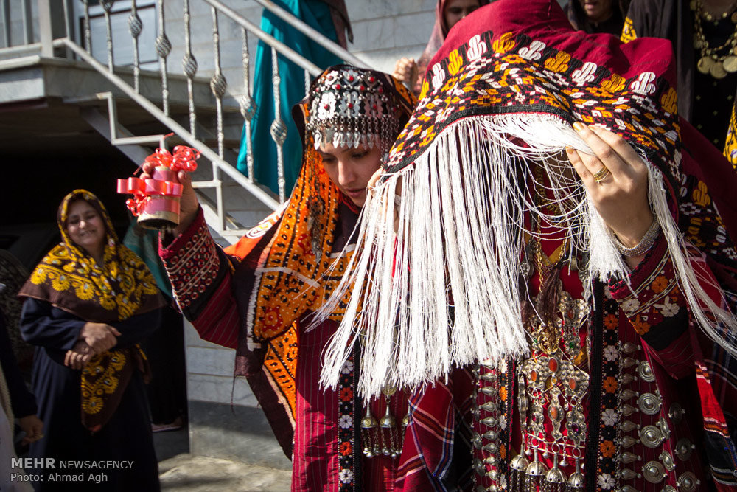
distance from camera to the yellow floral scarf? I need it in m. No need to be exact. approximately 3.4 metres
